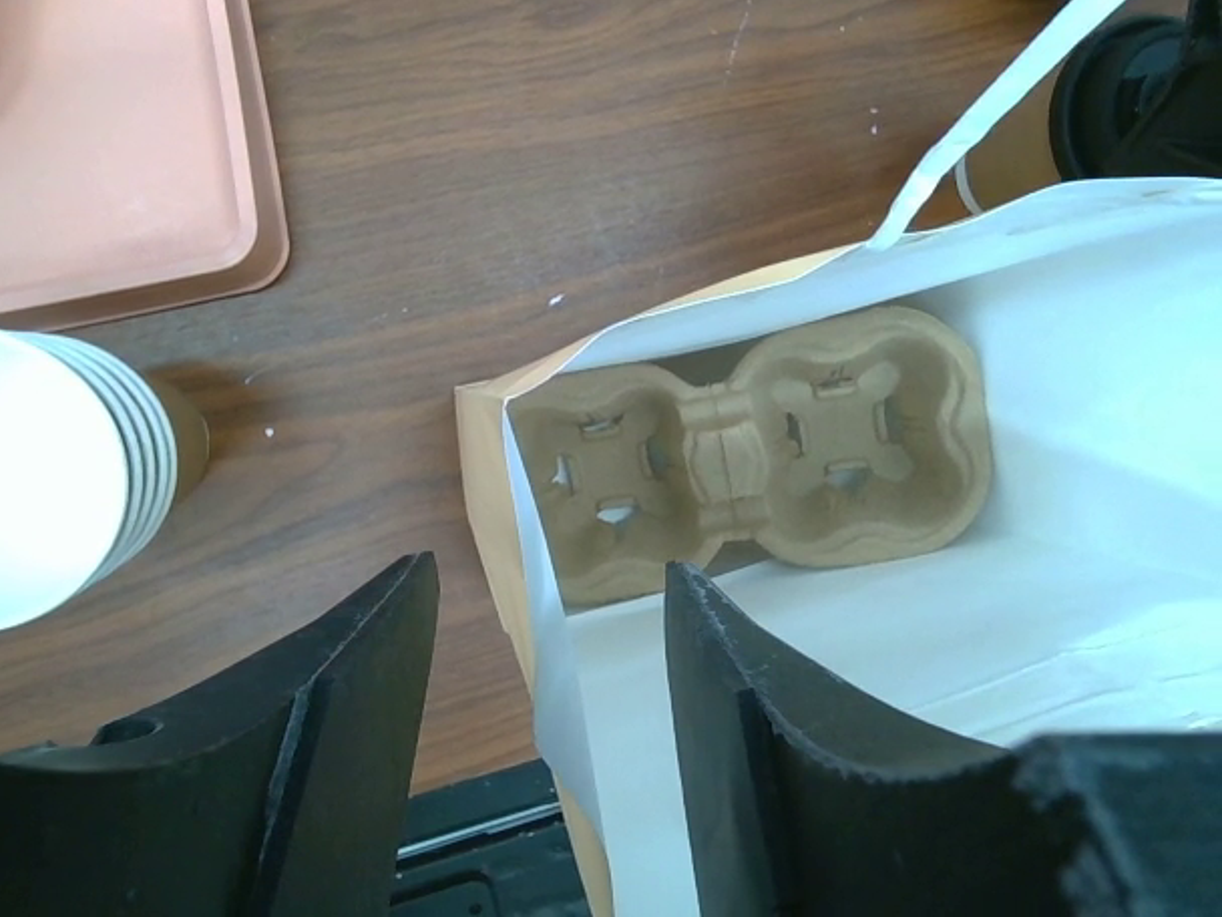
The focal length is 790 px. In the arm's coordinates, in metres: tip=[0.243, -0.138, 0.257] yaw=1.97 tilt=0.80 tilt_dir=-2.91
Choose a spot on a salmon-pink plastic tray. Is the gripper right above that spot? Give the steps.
Salmon-pink plastic tray: pixel (107, 177)
Spot straight below the gripper: (484, 464)
Error right in the picture ~ -0.161 m
Error up in the picture ~ 0.126 m
Picture right, in the arm's axes = (cos(yaw), sin(yaw)) = (cos(1.97), sin(1.97)) = (-0.389, 0.921)
Picture up, in the arm's axes = (-sin(yaw), cos(yaw)) = (-0.921, -0.389)
Move = error right * picture right + error up * picture up = -0.161 * (-0.389, 0.921) + 0.126 * (-0.921, -0.389) = (-0.053, -0.197) m
New position = tip + move = (0.243, -0.138) + (-0.053, -0.197) = (0.190, -0.335) m
Length of the move = sqrt((-0.053)**2 + (-0.197)**2) = 0.204 m
Lined up (within 0.02 m)? 0.204 >= 0.02, so no
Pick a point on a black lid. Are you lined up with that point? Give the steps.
Black lid: pixel (1138, 87)
Spot straight below the gripper: (484, 464)
Error right in the picture ~ 0.253 m
Error up in the picture ~ 0.158 m
Picture right, in the arm's axes = (cos(yaw), sin(yaw)) = (cos(1.97), sin(1.97)) = (-0.389, 0.921)
Picture up, in the arm's axes = (-sin(yaw), cos(yaw)) = (-0.921, -0.389)
Move = error right * picture right + error up * picture up = 0.253 * (-0.389, 0.921) + 0.158 * (-0.921, -0.389) = (-0.244, 0.172) m
New position = tip + move = (0.243, -0.138) + (-0.244, 0.172) = (-0.001, 0.034) m
Length of the move = sqrt((-0.244)**2 + 0.172**2) = 0.299 m
Lined up (within 0.02 m)? 0.299 >= 0.02, so no
